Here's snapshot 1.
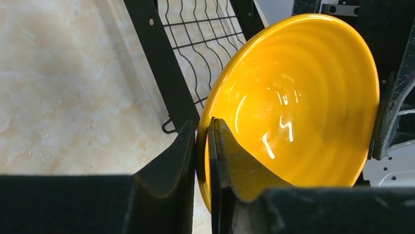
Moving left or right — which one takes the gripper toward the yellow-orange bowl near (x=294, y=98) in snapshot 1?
right
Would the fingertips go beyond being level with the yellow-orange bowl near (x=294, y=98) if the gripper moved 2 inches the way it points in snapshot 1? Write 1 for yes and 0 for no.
1
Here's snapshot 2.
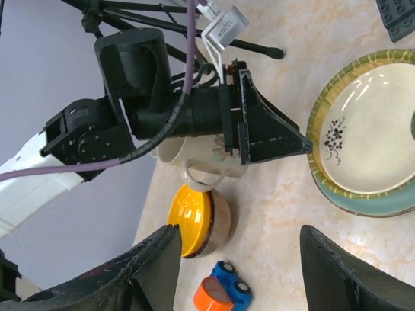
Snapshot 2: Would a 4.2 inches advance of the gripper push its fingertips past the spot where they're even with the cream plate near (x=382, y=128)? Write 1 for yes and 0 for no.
0
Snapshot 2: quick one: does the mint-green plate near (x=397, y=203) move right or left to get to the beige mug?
left
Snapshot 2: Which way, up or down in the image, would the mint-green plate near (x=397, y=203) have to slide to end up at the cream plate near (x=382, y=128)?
up
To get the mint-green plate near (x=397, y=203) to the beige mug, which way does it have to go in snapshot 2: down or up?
up
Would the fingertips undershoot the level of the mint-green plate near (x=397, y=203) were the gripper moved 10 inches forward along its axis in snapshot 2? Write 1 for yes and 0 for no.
0
